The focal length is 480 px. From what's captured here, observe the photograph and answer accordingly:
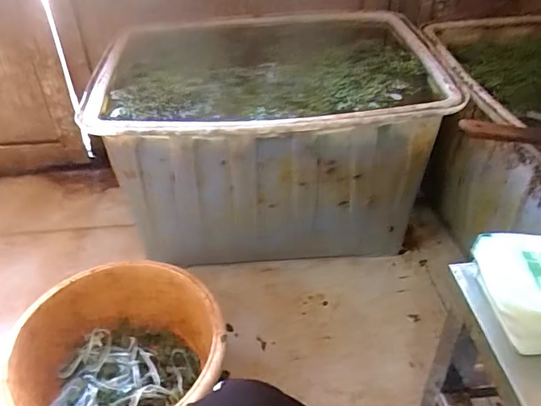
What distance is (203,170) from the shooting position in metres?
0.978

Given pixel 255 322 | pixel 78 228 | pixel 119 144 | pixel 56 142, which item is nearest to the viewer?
pixel 119 144

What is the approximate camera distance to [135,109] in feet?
3.239

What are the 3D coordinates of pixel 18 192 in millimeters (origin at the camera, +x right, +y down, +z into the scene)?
(-844, -36, 1591)

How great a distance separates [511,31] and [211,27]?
849 millimetres

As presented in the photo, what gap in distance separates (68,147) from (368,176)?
1066mm

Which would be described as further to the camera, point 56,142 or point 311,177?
point 56,142

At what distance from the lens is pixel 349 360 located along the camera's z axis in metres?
1.026

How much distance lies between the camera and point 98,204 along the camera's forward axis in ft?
4.978

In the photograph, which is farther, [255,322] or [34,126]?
[34,126]

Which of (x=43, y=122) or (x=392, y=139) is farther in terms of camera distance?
(x=43, y=122)

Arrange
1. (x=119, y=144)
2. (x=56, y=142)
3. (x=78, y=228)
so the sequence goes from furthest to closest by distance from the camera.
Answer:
(x=56, y=142)
(x=78, y=228)
(x=119, y=144)

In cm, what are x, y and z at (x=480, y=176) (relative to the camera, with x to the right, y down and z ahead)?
(44.9, -5.7, 105.2)

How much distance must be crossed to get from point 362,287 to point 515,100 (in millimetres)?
566

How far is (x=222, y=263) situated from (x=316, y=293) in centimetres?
25.6

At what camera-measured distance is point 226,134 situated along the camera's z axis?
91.0 cm

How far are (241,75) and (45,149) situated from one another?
86.3cm

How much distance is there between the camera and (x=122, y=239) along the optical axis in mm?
1359

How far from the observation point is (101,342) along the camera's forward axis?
1034 mm

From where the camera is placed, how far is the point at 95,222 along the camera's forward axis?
1433 mm

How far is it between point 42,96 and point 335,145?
1004mm

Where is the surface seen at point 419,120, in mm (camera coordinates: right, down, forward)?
(296, -163, 968)

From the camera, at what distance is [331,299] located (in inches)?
46.54
